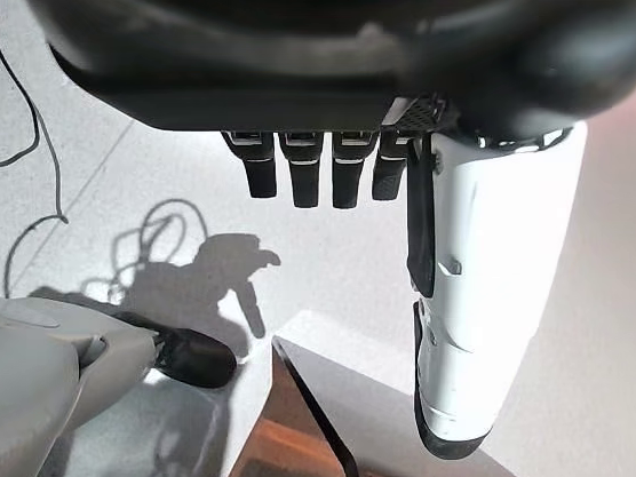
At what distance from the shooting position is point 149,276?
0.537 m

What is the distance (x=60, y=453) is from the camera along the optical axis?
0.461 metres

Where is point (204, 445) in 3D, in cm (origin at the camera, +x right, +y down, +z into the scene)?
(-15.2, 27.9, 51.2)

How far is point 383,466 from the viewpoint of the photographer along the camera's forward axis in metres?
0.239

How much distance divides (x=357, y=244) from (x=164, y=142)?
1.168 feet

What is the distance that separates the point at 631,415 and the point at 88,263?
3.455 ft

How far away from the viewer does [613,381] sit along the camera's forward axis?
0.767 m

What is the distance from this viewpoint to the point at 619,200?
0.901 meters

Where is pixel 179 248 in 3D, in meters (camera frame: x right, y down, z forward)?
(-0.204, 0.016, 0.557)

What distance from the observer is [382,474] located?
225mm

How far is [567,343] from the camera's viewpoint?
2.465ft

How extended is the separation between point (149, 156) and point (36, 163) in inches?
5.62

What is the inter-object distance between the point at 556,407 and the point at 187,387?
678mm

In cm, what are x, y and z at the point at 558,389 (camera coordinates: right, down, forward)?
(47.3, 29.6, 71.9)

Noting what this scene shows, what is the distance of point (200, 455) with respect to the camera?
20.02 inches

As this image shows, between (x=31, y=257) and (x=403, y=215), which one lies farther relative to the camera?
(x=403, y=215)

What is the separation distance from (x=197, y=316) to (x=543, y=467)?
67.2 centimetres

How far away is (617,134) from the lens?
95.5 cm

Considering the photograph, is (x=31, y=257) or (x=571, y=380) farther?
(x=571, y=380)

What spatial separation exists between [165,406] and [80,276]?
208 millimetres
